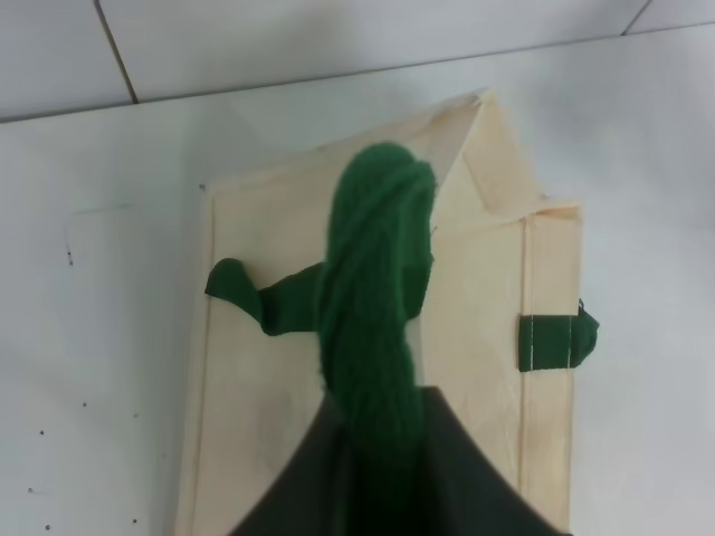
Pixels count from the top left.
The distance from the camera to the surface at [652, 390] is 49 cm.
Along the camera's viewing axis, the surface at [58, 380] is 43 cm out.
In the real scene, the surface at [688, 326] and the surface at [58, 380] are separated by 44 cm, point to point.
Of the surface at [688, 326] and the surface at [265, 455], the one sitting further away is the surface at [688, 326].
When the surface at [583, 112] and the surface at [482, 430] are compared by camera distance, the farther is the surface at [583, 112].
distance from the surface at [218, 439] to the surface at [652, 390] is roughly 30 cm
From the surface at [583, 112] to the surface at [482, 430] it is 26 cm.
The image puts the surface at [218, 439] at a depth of 43 cm.
